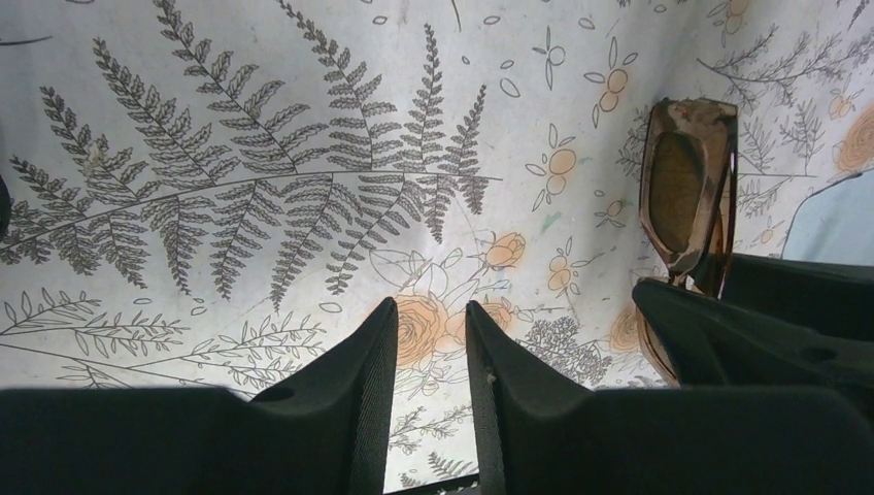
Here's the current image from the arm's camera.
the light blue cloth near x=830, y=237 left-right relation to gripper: right
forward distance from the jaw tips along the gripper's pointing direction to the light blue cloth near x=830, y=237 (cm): 11
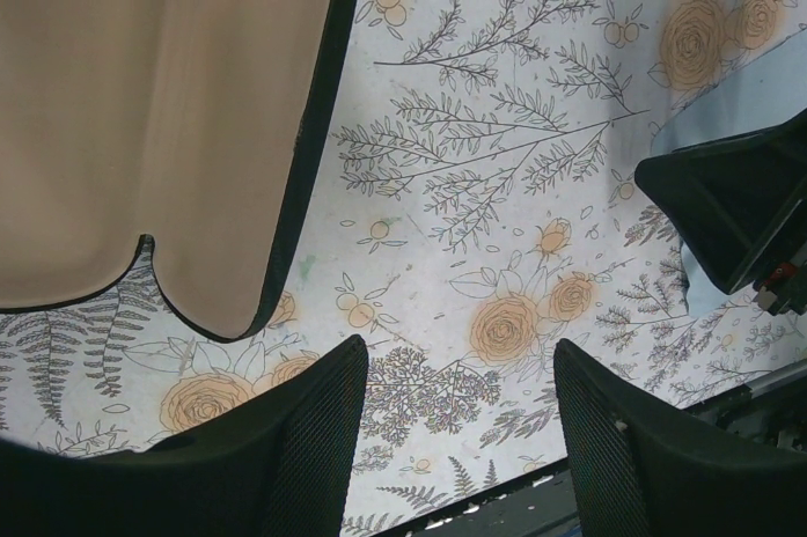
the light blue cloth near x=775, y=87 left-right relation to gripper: right
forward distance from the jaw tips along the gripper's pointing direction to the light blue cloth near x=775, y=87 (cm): 18
